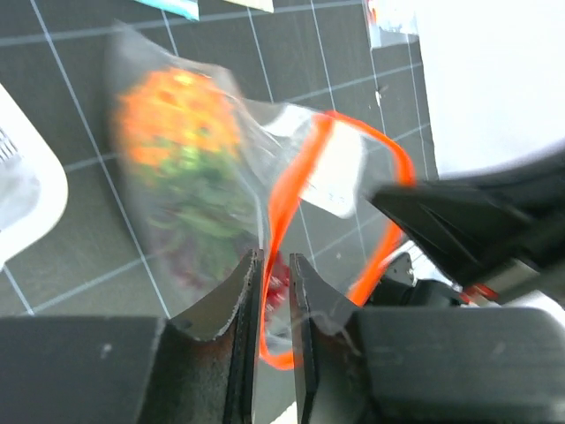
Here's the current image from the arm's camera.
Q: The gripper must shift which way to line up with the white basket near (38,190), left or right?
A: Left.
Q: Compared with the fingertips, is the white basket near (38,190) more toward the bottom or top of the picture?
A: Top.
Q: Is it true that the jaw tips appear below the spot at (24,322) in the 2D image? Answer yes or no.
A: No.
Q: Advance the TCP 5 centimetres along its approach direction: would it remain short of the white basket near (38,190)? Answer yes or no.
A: Yes.
